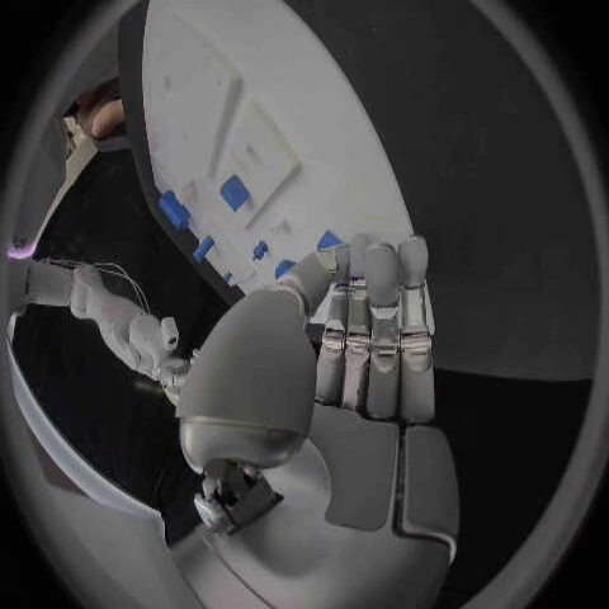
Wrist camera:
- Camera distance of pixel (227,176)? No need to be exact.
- approximately 14 cm
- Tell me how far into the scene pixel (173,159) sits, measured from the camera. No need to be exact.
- approximately 16 cm
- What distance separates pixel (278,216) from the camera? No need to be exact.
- approximately 16 cm
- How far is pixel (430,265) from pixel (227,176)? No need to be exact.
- approximately 19 cm
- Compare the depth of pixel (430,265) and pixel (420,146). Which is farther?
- pixel (430,265)
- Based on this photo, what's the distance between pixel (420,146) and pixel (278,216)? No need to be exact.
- approximately 13 cm
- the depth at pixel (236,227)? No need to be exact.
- approximately 21 cm
